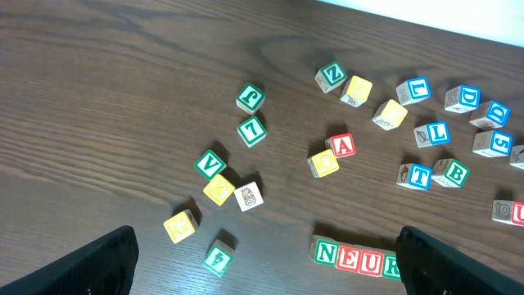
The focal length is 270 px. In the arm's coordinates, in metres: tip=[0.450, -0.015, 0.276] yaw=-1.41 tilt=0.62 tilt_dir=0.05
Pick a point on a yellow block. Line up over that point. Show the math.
Yellow block: at (219, 188)
Where the gripper would land: (246, 204)
Error right in the image: about -0.035 m
Error up in the image: about 0.019 m
Image right, in the arm's axes = (cos(yaw), sin(yaw)) = (cos(-1.41), sin(-1.41)) = (0.160, -0.987)
Image up, in the arm's axes = (-sin(yaw), cos(yaw)) = (0.987, 0.160)
Move = error right * image right + error up * image up = -0.035 * (0.160, -0.987) + 0.019 * (0.987, 0.160) = (0.013, 0.038) m
Goal = tip + move = (0.450, -0.015) + (0.013, 0.038) = (0.463, 0.023) m
Length of the move = sqrt(0.013^2 + 0.038^2) = 0.040 m
Lined up before moving (within 0.02 m)? 0.040 >= 0.02, so no
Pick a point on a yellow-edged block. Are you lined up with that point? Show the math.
Yellow-edged block: at (181, 224)
Where the gripper would land: (246, 204)
Error right in the image: about -0.081 m
Error up in the image: about -0.026 m
Image right, in the arm's axes = (cos(yaw), sin(yaw)) = (cos(-1.41), sin(-1.41)) = (0.160, -0.987)
Image up, in the arm's axes = (-sin(yaw), cos(yaw)) = (0.987, 0.160)
Move = error right * image right + error up * image up = -0.081 * (0.160, -0.987) + (-0.026) * (0.987, 0.160) = (-0.039, 0.076) m
Goal = tip + move = (0.450, -0.015) + (-0.039, 0.076) = (0.411, 0.061) m
Length of the move = sqrt((-0.039)^2 + 0.076^2) = 0.085 m
Lined up (within 0.02 m)? 0.085 >= 0.02, so no
